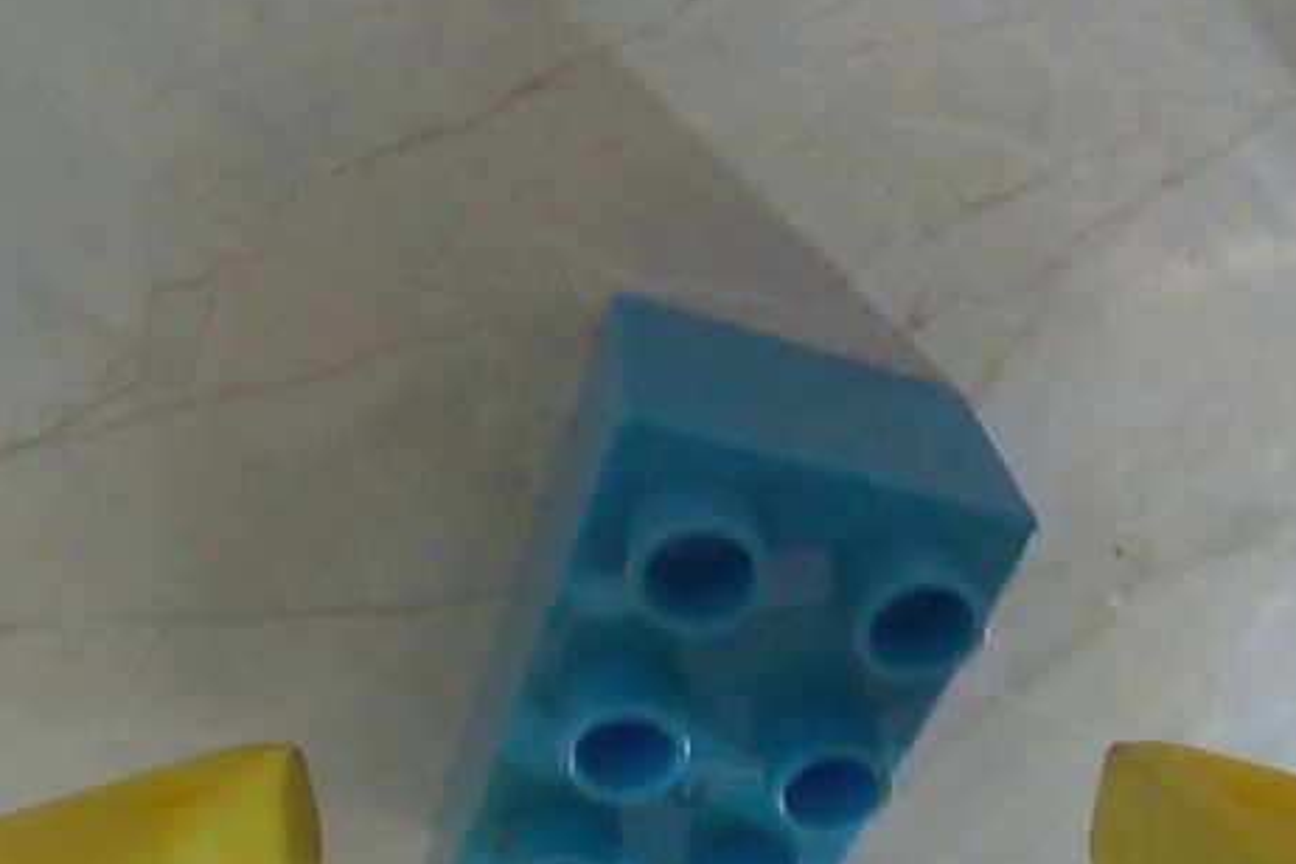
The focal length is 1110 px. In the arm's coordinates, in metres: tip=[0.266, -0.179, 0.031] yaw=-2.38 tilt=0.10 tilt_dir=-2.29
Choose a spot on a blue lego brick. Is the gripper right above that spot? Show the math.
Blue lego brick: at (784, 528)
Going straight down, the gripper lands at: (705, 801)
Gap right in the picture ≈ 0.005 m
Gap up in the picture ≈ 0.031 m
Picture right, in the arm's axes = (cos(yaw), sin(yaw)) = (cos(-2.38), sin(-2.38)) = (-0.724, -0.690)
Picture up, in the arm's axes = (-sin(yaw), cos(yaw)) = (0.690, -0.724)
Move = gap right × picture right + gap up × picture up = 0.005 × (-0.724, -0.690) + 0.031 × (0.690, -0.724) = (0.018, -0.026) m
New position = tip + move = (0.266, -0.179) + (0.018, -0.026) = (0.284, -0.205) m
Length of the move = √(0.018² + (-0.026)²) = 0.032 m
Lined up (within 0.02 m)? 0.032 ≥ 0.02, so no
